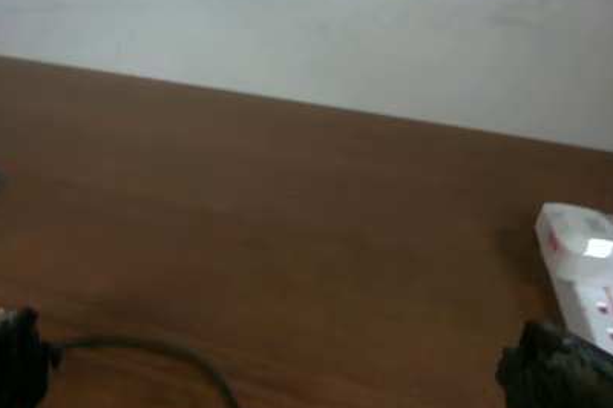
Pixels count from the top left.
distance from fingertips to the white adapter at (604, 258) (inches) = 12.3
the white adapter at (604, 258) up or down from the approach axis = down
